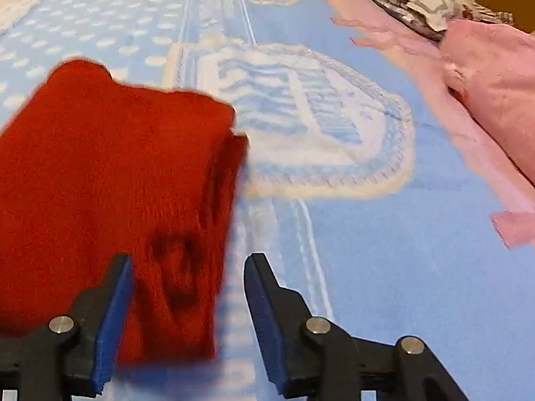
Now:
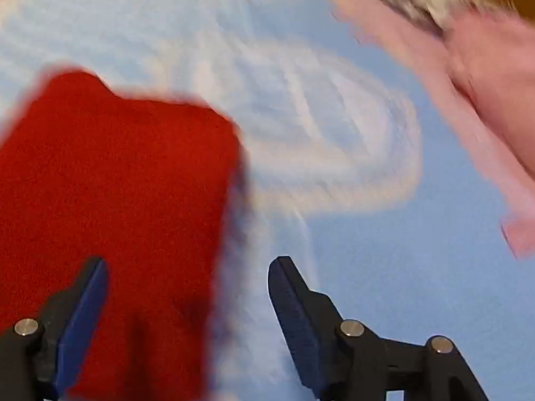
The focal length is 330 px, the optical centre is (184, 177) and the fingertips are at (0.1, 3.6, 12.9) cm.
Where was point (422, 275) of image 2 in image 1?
[415, 258]
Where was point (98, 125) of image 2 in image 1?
[104, 114]
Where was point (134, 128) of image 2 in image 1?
[140, 118]
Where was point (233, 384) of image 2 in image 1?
[244, 352]
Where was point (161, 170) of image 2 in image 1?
[165, 158]
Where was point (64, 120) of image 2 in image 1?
[71, 109]
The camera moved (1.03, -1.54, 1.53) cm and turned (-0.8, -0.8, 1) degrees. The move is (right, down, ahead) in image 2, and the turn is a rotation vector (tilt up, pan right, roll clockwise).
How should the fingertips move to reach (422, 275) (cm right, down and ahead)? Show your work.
Match in image 1: (415, 258)
Lens distortion: too large to triangulate
Depth ≈ 18.7 cm
Right of the camera ≈ 17.4 cm
Down from the camera ≈ 7.1 cm
Offset = (right, down, depth) − fingertips = (17.4, 7.1, 18.7) − (0.1, 3.6, 12.9) = (17.3, 3.5, 5.8) cm
Between the fingers? no
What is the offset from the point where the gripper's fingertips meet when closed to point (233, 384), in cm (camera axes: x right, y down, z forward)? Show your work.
Match in image 1: (244, 352)
Lens distortion: too large to triangulate
Depth ≈ 14.7 cm
Right of the camera ≈ 2.5 cm
Down from the camera ≈ 10.9 cm
Offset = (right, down, depth) − fingertips = (2.5, 10.9, 14.7) − (0.1, 3.6, 12.9) = (2.4, 7.3, 1.8) cm
Between the fingers? no
